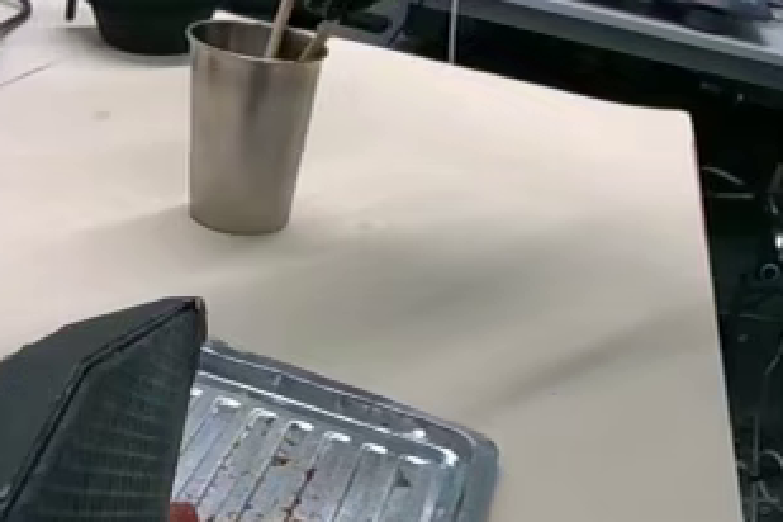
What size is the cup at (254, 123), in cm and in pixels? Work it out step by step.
Actual size ≈ 9.3 cm
Opposite edges: (254, 24), (254, 234)
Size in pixels = 234 - 24 = 210 px
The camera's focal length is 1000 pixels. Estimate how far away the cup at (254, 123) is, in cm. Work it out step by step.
Distance = focal length × actual size / size in pixels = 1000 × 9.3 / 210 = 44.3 cm
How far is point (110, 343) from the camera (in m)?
0.080
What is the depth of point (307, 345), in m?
0.373
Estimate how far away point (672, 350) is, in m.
0.432
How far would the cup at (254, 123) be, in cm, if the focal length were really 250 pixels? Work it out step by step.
Distance = focal length × actual size / size in pixels = 250 × 9.3 / 210 = 11.1 cm
